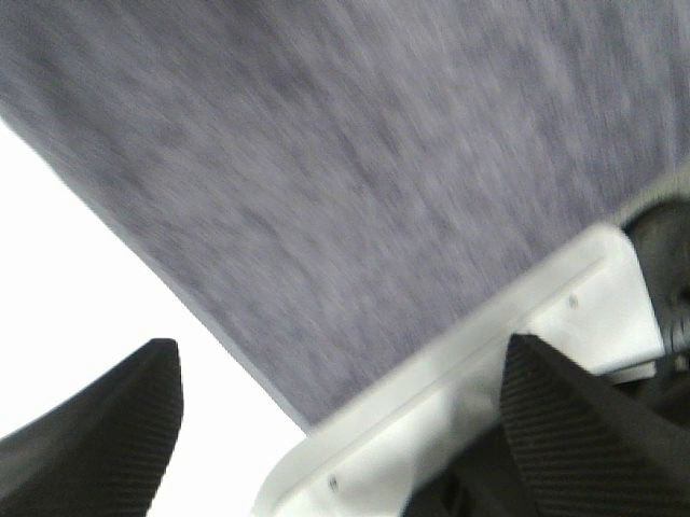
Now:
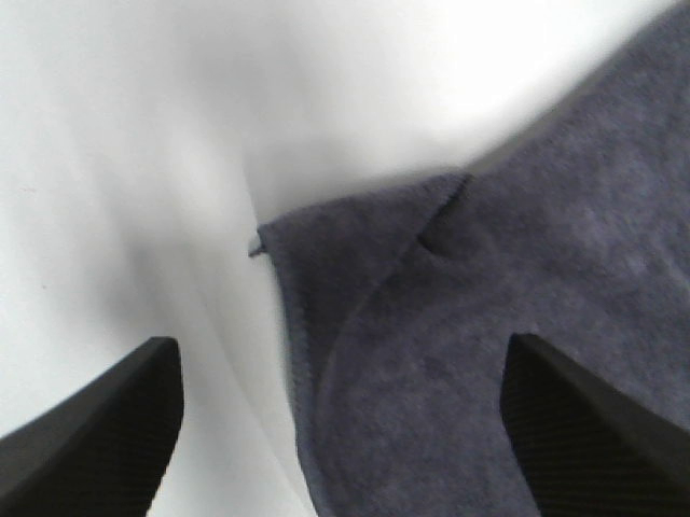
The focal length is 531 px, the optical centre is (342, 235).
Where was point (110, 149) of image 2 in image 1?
out of view
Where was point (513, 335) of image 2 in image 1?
on the gripper
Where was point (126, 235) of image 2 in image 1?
out of view
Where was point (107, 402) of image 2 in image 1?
on the gripper
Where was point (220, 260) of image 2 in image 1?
out of view
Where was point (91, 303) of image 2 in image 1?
out of view
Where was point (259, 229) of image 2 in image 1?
out of view
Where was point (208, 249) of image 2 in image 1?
out of view
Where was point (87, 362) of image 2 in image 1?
out of view
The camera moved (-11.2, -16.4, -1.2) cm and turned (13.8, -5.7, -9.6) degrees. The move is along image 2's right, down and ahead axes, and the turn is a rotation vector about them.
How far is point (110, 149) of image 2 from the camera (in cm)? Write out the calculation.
Match in image 1: out of view, so can't triangulate
Depth ≈ 18.2 cm
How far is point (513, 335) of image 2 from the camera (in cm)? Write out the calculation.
Match in image 1: it moves with the camera, so can't triangulate
Depth ≈ 11.8 cm
